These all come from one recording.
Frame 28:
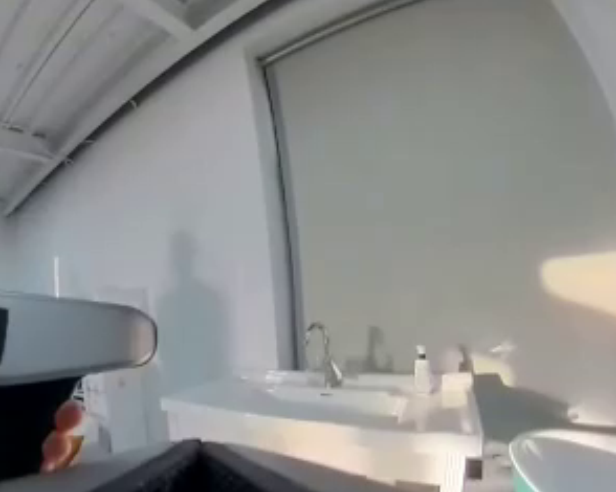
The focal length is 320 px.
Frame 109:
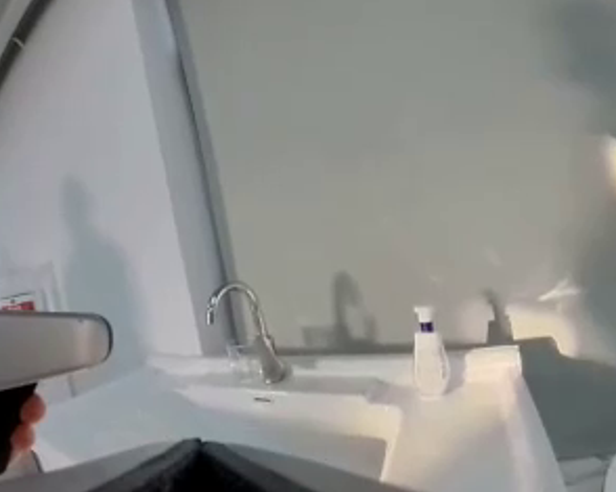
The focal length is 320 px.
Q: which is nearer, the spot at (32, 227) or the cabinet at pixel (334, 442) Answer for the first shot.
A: the cabinet at pixel (334, 442)
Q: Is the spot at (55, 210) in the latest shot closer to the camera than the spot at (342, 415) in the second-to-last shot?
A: no
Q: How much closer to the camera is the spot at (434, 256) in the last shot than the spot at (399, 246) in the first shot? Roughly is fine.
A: 0.6 metres
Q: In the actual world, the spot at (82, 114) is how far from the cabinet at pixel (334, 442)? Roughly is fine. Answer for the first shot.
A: 2.8 metres
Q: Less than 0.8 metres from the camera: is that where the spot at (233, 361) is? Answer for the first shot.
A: no
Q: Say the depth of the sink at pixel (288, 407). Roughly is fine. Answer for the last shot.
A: 0.6 metres
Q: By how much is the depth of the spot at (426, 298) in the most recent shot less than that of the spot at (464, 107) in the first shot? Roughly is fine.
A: 0.5 metres
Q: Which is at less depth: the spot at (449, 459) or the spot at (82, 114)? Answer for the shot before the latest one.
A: the spot at (449, 459)
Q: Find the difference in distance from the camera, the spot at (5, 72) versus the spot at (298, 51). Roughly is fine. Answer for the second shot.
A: 0.5 metres
